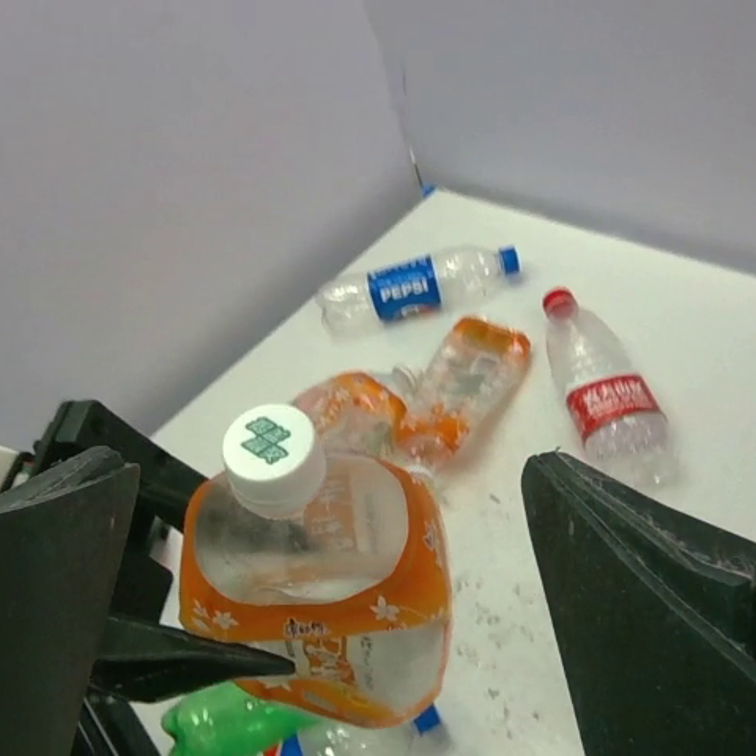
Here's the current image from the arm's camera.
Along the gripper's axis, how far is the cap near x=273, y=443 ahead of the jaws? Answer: 32 millimetres
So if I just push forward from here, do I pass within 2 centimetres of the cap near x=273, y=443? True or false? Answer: false
